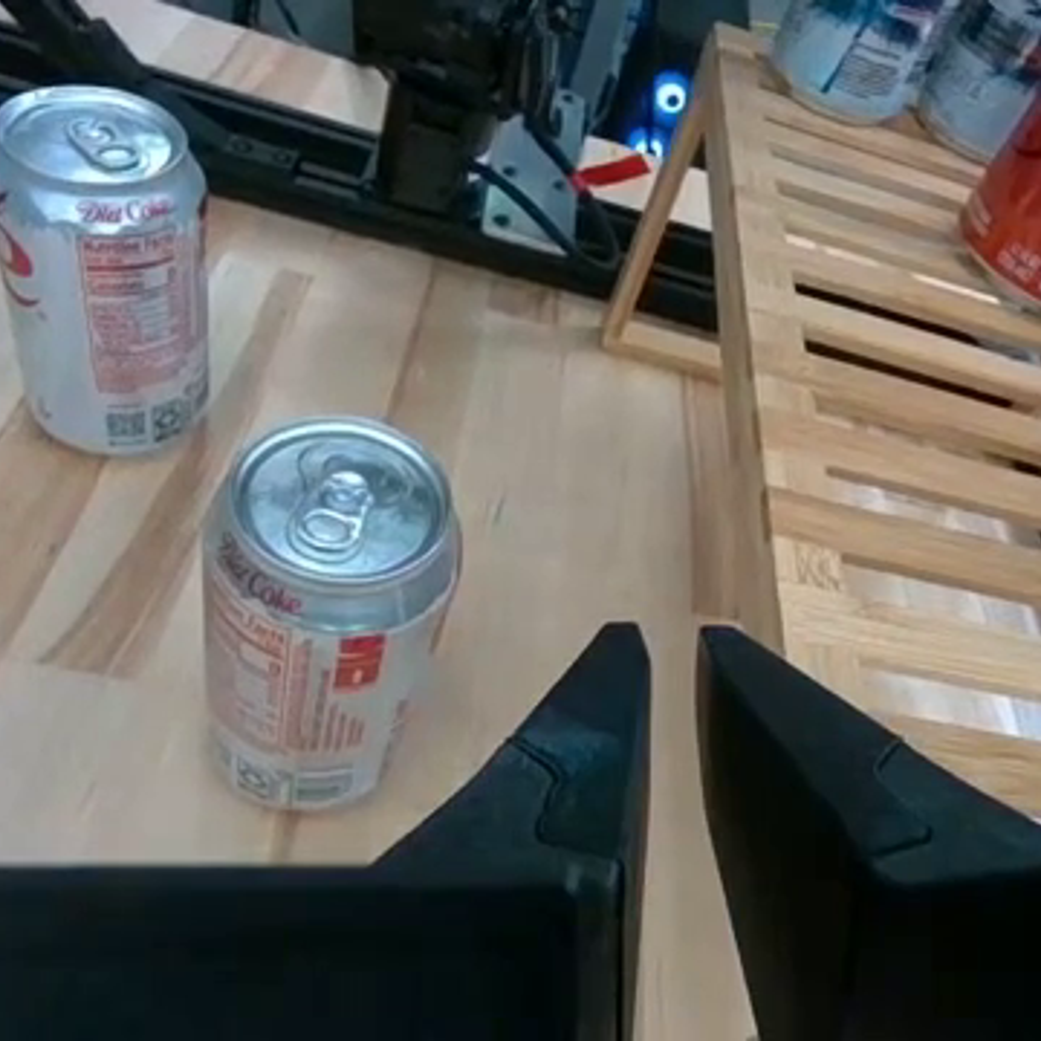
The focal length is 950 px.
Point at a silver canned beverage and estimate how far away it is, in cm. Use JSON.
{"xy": [854, 44], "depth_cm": 33.2}
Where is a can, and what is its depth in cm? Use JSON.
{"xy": [96, 189], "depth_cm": 28.2}
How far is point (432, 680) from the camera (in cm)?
34.3
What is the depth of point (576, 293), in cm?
52.3
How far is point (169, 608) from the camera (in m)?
0.330
